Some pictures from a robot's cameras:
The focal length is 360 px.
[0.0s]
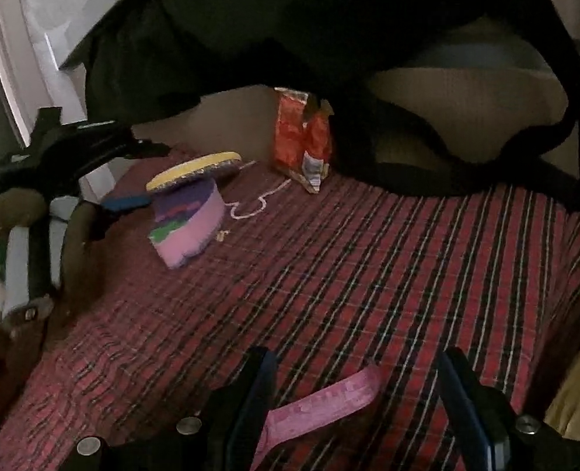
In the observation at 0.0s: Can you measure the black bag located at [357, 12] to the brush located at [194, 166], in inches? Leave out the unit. 7.8
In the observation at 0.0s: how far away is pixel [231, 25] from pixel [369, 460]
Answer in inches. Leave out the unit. 13.2
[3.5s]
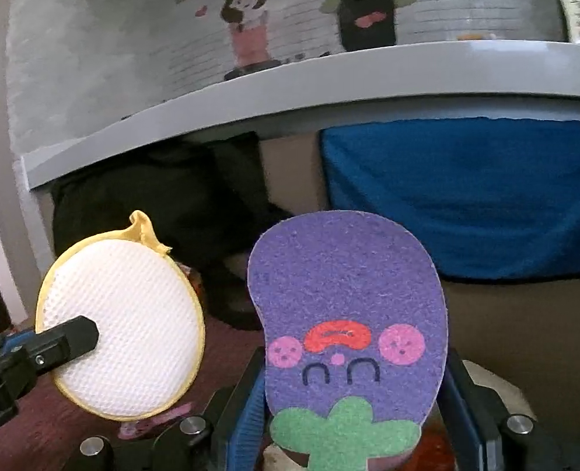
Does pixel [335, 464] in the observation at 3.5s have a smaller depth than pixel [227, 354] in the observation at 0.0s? Yes
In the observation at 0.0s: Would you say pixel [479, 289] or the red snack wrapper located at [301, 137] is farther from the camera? red snack wrapper located at [301, 137]
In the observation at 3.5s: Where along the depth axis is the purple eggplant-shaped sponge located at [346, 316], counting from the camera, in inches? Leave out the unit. 3.9
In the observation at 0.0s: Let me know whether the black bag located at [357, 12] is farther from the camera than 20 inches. No
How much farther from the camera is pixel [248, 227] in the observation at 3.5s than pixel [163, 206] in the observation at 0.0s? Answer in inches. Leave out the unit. 5.4
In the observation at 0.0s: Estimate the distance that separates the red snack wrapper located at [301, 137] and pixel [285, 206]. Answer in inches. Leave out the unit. 2.5
